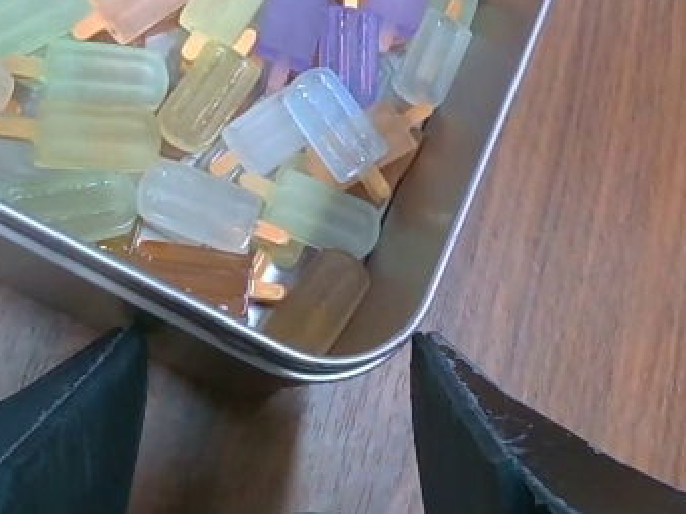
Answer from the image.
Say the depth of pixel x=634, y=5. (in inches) 9.8in, roughly.
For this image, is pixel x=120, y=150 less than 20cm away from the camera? yes
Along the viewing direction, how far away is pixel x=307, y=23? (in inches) About 7.6in from the camera.
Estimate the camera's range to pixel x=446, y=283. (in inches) 8.1in or so.
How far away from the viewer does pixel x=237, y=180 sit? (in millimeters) Somewhere near 178mm.
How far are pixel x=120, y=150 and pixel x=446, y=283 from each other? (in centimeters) It's about 8.8cm.
